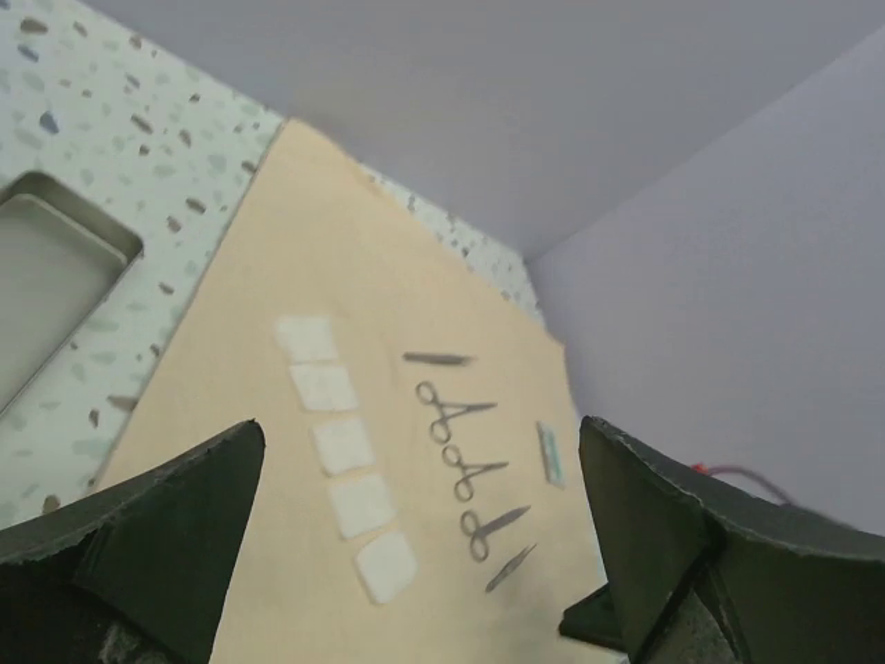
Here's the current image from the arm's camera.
The distance from the camera to the small silver rectangular metal tray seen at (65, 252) is 39.0 cm.
The white gauze square seen at (361, 501) sits 36.3 cm from the gripper's fingertips.
Aligning the TCP with the small silver rectangular metal tray requires a shift to the left.
